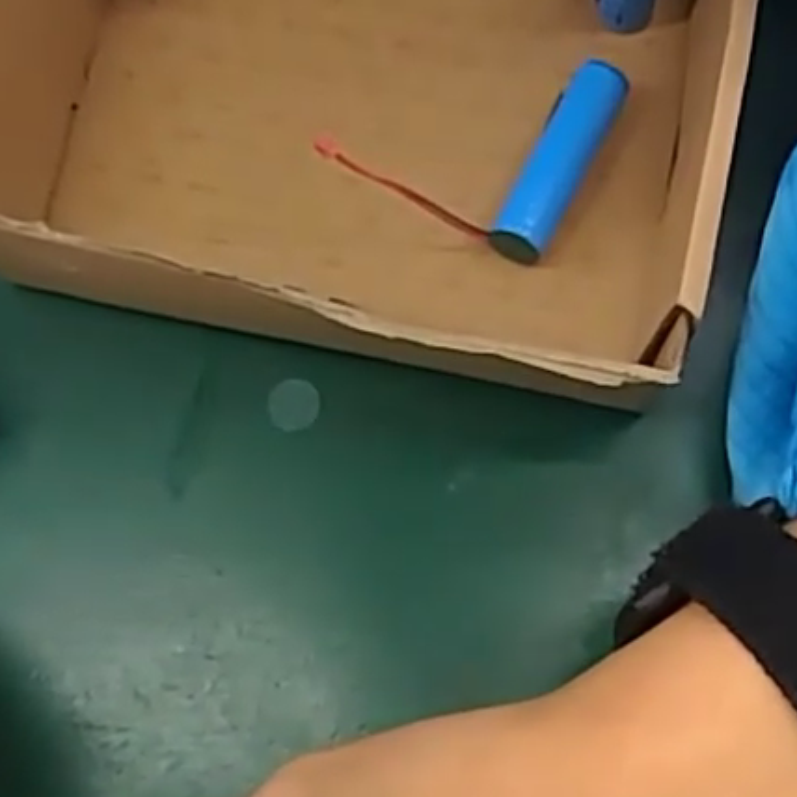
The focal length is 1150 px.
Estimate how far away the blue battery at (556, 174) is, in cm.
28.1
